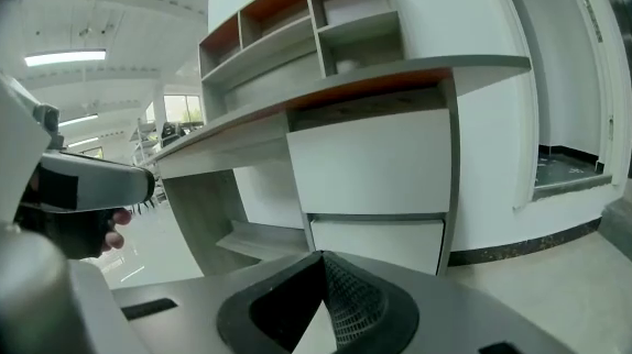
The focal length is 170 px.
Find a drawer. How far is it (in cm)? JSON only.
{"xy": [387, 165], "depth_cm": 18.7}
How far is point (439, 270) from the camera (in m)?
0.21
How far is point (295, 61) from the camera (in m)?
0.57
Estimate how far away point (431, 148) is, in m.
0.16
